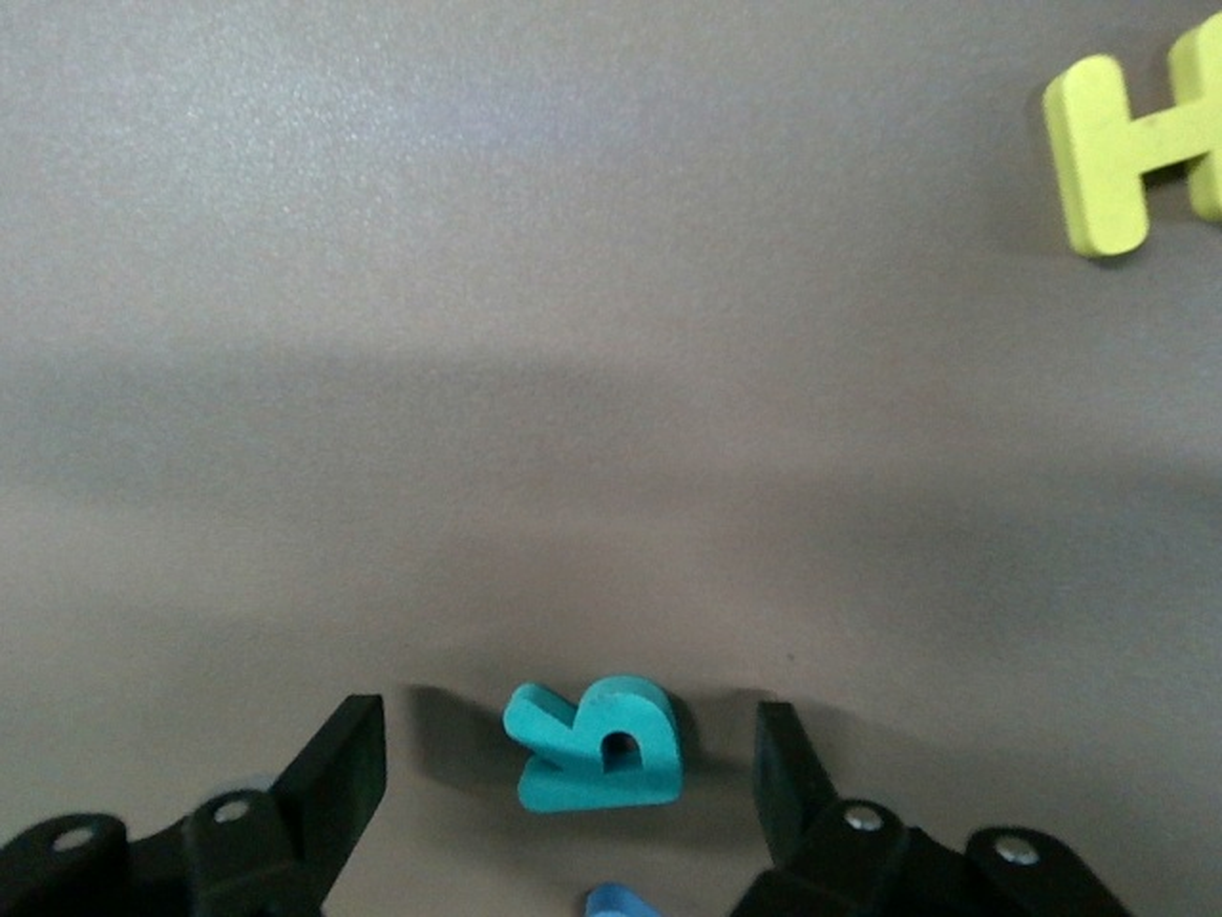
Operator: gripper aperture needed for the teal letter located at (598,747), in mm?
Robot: approx. 30 mm
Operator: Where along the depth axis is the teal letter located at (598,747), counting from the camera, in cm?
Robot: approx. 14.7 cm
